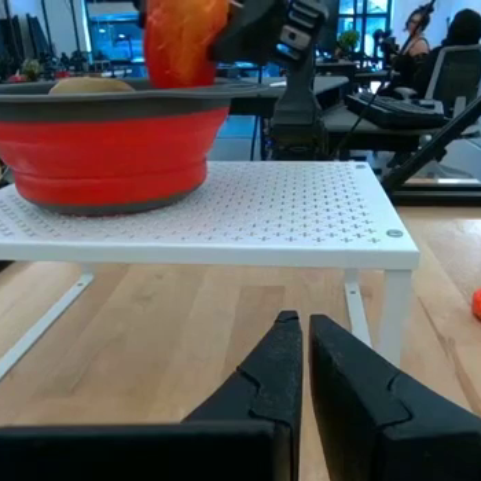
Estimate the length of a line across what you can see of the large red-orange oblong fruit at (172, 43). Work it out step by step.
Actual size ≈ 4.6 cm
Edges: (144, 43), (210, 43)
Size in the image = 210 - 144 = 66 px
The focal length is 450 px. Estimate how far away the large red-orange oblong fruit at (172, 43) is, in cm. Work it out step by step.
Depth = focal length · actual size / size in the image = 450 · 4.6 / 66 = 31.4 cm
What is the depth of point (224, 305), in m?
0.46
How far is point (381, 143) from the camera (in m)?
1.13
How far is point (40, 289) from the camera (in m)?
0.50
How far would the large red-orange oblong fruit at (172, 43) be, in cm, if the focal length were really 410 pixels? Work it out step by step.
Depth = focal length · actual size / size in the image = 410 · 4.6 / 66 = 28.6 cm
